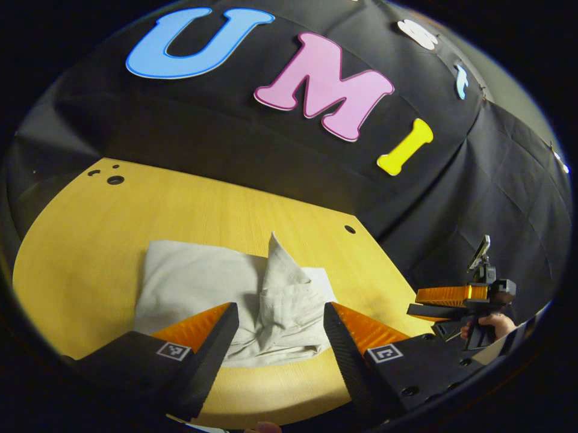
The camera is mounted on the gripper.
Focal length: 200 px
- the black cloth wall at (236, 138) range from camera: 436 mm.
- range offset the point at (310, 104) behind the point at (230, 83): 78 mm.
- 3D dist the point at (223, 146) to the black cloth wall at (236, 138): 43 mm.
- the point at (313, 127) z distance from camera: 443 mm.
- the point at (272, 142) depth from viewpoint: 462 mm.
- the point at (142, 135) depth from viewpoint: 345 mm.
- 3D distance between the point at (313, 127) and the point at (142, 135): 448 mm.
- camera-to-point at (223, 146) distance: 448 mm.
